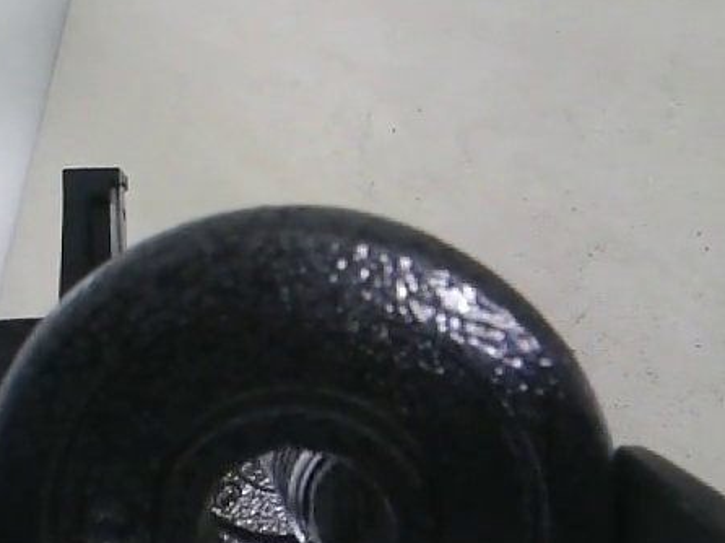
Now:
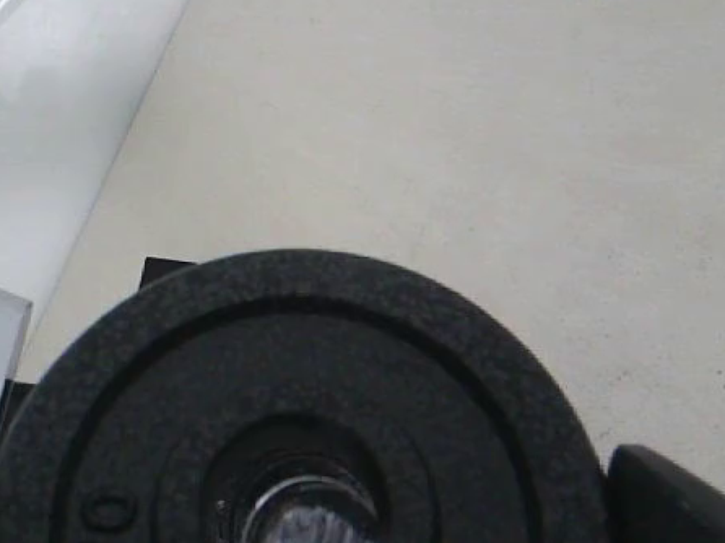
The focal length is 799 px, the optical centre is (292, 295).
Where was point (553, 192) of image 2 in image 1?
[503, 55]
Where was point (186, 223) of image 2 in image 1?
[129, 147]
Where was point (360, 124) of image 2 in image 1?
[291, 9]
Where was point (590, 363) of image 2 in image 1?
[559, 242]
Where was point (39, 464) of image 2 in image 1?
moved
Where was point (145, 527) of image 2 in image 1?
moved
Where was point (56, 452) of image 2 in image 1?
moved
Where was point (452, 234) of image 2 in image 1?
[401, 119]
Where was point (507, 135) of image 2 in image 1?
out of view
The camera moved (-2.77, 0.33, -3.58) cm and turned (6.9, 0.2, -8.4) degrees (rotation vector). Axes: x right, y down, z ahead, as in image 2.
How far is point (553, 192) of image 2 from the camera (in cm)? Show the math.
Same point in image 1: (503, 55)
Lens distortion: small
Corrected for the turn = (503, 55) rotated by (-6.9, -0.2, 8.4) degrees = (520, 188)
Disparity in x = 520 - 553 = -33 px
Pixels from centre = 520 - 292 = 228 px
Depth = (focal length * move right - pixels from centre * move ahead) / disparity = (799 * (-2.77) - 228 * (-3.58)) / (-33) = (-2213.23 - (-816.24)) / (-33) = -1396.99 / (-33) = 42.3 cm
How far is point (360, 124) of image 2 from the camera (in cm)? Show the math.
Same point in image 1: (291, 9)
Lens distortion: small
Corrected for the turn = (291, 9) rotated by (-6.9, -0.2, 8.4) degrees = (322, 116)
Disparity in x = 322 - 360 = -38 px
Pixels from centre = 322 - 292 = 30 px
Depth = (focal length * move right - pixels from centre * move ahead) / disparity = (799 * (-2.77) - 30 * (-3.58)) / (-38) = (-2213.23 - (-107.4)) / (-38) = -2105.83 / (-38) = 55.4 cm
